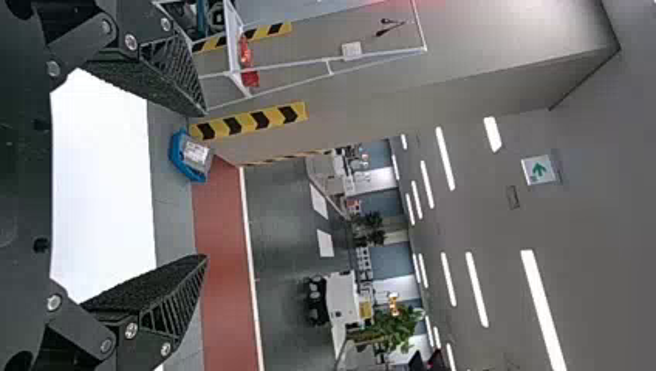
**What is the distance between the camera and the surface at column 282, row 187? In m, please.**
Estimated at 4.518 m.

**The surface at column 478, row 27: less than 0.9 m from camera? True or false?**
False

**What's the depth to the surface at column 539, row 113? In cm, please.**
Roughly 292.5 cm.

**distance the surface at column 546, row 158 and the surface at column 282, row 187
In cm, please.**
My estimate is 302.8 cm.

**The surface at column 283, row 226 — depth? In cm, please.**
421.6 cm or so.

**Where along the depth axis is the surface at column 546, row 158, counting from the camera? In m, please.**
Roughly 2.750 m.

